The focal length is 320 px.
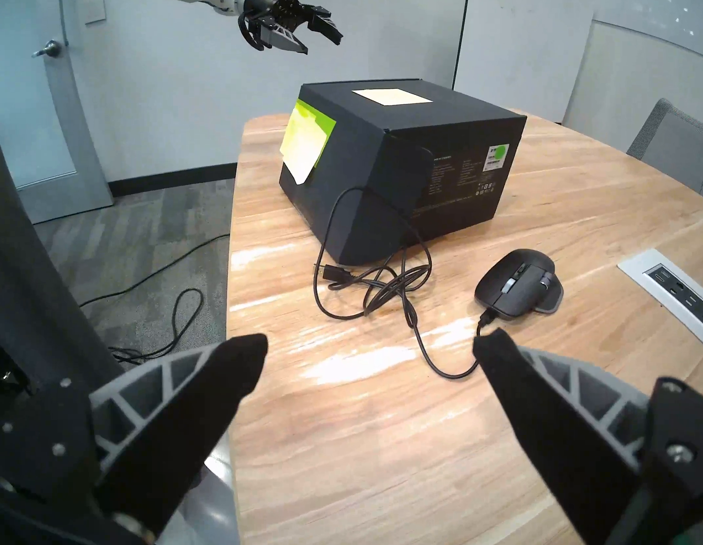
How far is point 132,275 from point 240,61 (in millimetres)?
1330

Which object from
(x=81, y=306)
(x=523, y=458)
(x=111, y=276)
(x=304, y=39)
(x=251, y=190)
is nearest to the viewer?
(x=523, y=458)

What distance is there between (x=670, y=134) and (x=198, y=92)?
2218mm

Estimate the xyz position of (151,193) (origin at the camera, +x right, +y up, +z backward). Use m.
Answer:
(-1.315, 0.505, -1.994)

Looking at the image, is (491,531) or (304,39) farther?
(304,39)

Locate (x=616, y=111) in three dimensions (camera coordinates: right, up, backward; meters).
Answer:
(2.100, 1.264, -2.071)

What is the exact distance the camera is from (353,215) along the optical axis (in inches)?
12.99

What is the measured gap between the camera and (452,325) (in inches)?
12.31

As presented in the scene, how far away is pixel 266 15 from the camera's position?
0.47 m

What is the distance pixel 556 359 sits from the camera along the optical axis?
0.261ft

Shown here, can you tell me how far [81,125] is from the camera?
152.3 cm

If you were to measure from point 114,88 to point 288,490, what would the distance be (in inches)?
87.28

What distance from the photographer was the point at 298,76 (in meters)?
1.88

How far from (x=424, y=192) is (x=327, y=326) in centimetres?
18.2

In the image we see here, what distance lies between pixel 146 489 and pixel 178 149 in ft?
7.55

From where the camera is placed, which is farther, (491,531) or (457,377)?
(457,377)

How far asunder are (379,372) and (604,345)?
236 mm

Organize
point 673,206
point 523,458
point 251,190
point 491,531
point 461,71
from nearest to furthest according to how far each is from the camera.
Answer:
1. point 491,531
2. point 523,458
3. point 251,190
4. point 673,206
5. point 461,71

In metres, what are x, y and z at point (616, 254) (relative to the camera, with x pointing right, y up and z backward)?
(0.382, 0.023, -0.405)

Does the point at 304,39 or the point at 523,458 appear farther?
the point at 304,39

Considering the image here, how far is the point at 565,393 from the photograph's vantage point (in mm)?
66

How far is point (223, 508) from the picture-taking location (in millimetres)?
706

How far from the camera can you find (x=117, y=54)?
4.754ft
